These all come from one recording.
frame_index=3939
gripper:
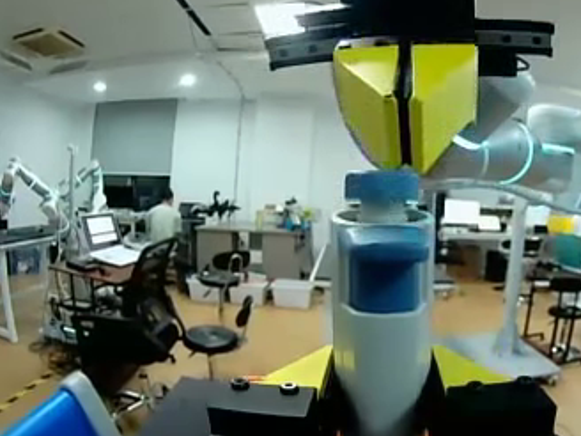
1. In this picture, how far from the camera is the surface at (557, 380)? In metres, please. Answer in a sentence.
The estimated depth of the surface at (557, 380) from the camera is 1.85 m.
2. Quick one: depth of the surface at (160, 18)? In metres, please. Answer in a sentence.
In this image, the depth of the surface at (160, 18) is roughly 2.87 m.
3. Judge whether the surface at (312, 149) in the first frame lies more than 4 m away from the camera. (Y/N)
Y
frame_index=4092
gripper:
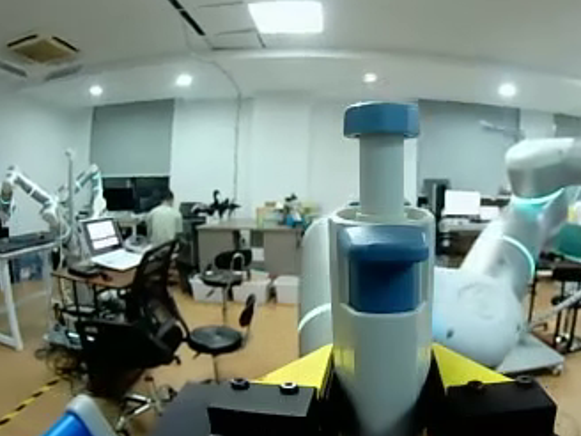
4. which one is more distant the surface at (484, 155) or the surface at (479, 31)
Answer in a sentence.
Comparing the surface at (479, 31) and the surface at (484, 155), the more distant object is the surface at (484, 155).
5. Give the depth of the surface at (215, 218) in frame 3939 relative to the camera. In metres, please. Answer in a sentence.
From the look of it, the surface at (215, 218) in frame 3939 is 4.68 m from the camera.
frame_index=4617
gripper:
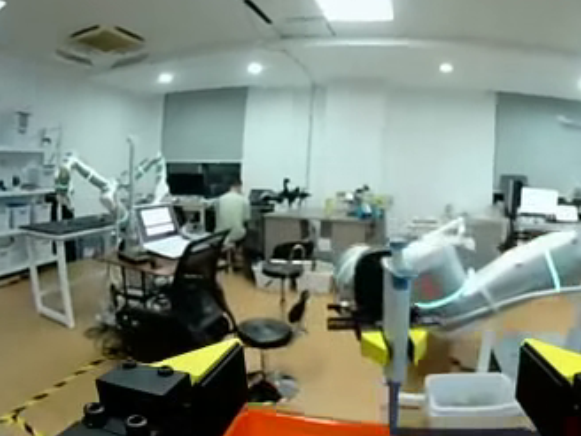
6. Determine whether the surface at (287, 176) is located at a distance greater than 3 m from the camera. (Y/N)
Y
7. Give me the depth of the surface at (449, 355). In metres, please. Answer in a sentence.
Seen from the camera, the surface at (449, 355) lies at a depth of 1.99 m.
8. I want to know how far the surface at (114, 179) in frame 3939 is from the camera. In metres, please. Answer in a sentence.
The surface at (114, 179) in frame 3939 sits 5.71 m from the camera.
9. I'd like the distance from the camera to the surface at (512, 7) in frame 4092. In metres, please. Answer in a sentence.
Measured from the camera, the surface at (512, 7) in frame 4092 is 2.22 m away.
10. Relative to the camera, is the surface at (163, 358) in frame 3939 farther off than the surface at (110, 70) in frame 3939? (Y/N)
N
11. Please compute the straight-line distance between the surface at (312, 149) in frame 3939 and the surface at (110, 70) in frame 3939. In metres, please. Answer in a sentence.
Measured point to point, the surface at (312, 149) in frame 3939 and the surface at (110, 70) in frame 3939 are 2.94 m apart.
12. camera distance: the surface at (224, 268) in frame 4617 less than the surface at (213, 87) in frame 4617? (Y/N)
Y
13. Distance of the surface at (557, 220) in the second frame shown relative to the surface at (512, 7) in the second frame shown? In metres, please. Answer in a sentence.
The distance of the surface at (512, 7) in the second frame shown from the surface at (557, 220) in the second frame shown is about 2.68 m.
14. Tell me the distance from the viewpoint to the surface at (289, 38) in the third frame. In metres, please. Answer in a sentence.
From the lens, the surface at (289, 38) in the third frame is about 3.61 m away.
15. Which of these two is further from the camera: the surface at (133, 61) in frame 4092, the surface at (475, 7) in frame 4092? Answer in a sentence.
Of the surface at (133, 61) in frame 4092 and the surface at (475, 7) in frame 4092, the one with the larger depth is the surface at (133, 61) in frame 4092.
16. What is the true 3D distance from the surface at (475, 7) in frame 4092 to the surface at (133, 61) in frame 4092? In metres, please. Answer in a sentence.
A straight line from the surface at (475, 7) in frame 4092 to the surface at (133, 61) in frame 4092 would be 3.50 m long.
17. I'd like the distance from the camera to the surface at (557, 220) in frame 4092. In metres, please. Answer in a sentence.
Relative to the camera, the surface at (557, 220) in frame 4092 sits at a depth of 0.51 m.
